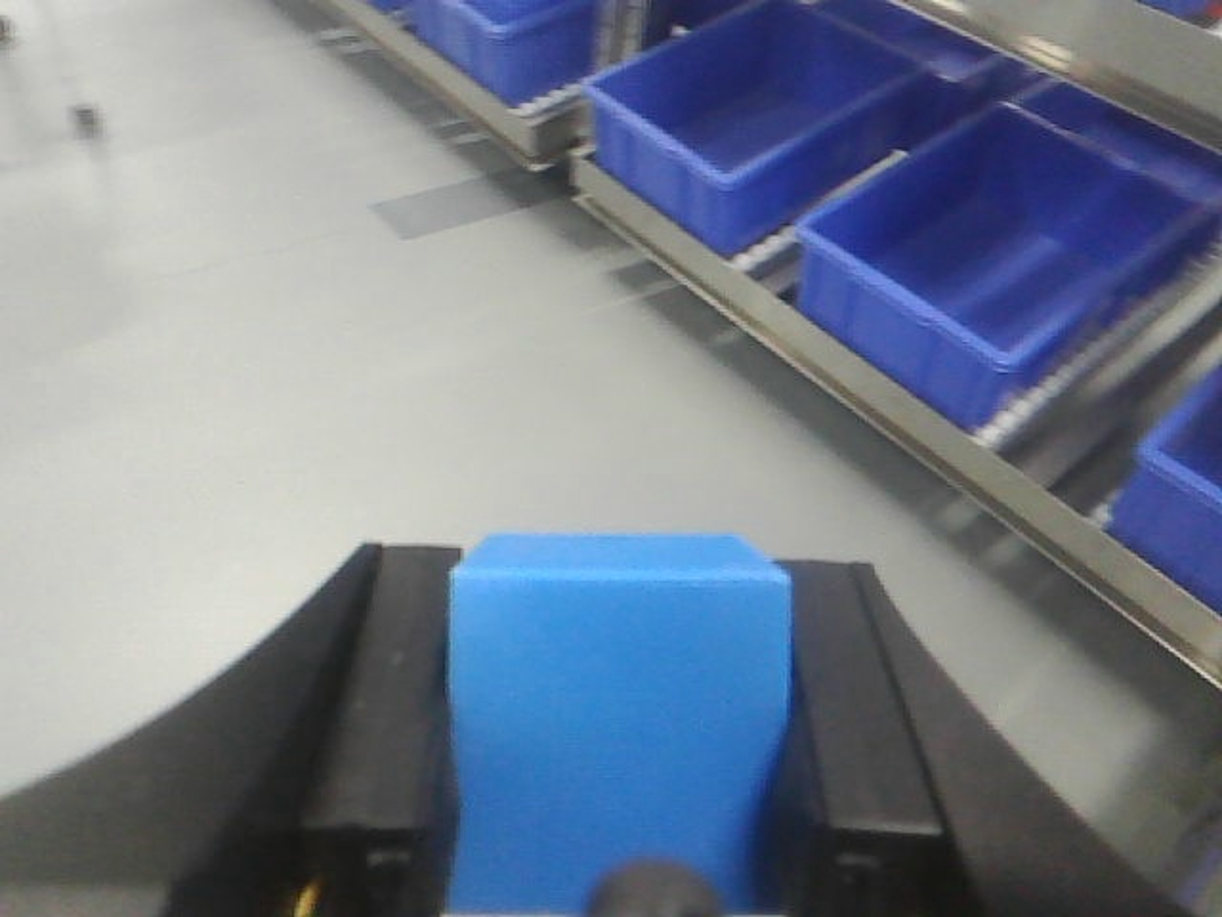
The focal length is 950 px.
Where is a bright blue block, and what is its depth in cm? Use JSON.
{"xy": [619, 719], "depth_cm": 9.9}
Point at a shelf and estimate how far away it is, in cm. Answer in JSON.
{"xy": [900, 411], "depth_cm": 129.6}
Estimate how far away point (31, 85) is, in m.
2.036
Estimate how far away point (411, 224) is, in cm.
186.4
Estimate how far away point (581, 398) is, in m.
1.582
